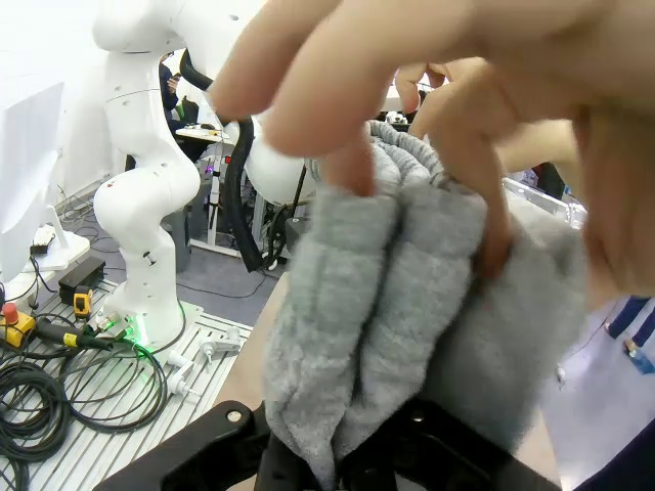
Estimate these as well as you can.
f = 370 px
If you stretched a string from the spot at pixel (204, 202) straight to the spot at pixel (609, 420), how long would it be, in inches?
Close to 124.4 in.
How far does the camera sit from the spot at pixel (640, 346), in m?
It's 2.229 m away.
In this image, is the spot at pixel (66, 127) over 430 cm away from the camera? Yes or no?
No.
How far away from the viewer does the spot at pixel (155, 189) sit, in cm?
62.1 cm.
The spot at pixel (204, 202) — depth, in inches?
It's roughly 102.9 in from the lens.
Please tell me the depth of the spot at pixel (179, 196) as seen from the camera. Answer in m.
It's about 0.685 m away.
